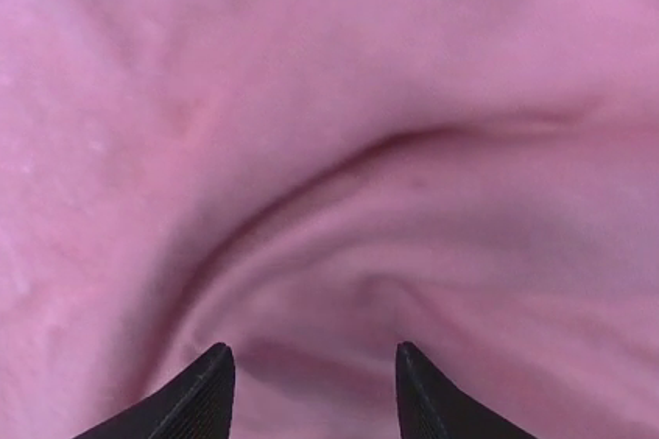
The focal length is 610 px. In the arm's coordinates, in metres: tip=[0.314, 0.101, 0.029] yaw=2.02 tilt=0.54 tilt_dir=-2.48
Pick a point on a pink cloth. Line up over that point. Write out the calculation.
Pink cloth: pixel (510, 136)
Spot straight below the gripper: (321, 326)
Gap right in the picture: about 0.046 m
Gap up in the picture: about 0.051 m
Picture right, in the arm's axes = (cos(yaw), sin(yaw)) = (cos(2.02), sin(2.02)) = (-0.434, 0.901)
Picture up, in the arm's axes = (-sin(yaw), cos(yaw)) = (-0.901, -0.434)
Move = gap right * picture right + gap up * picture up = 0.046 * (-0.434, 0.901) + 0.051 * (-0.901, -0.434) = (-0.066, 0.019) m
Goal = tip + move = (0.314, 0.101) + (-0.066, 0.019) = (0.248, 0.120) m
Distance to move = sqrt((-0.066)^2 + 0.019^2) = 0.069 m
Lined up already (within 0.02 m)? 0.069 >= 0.02, so no
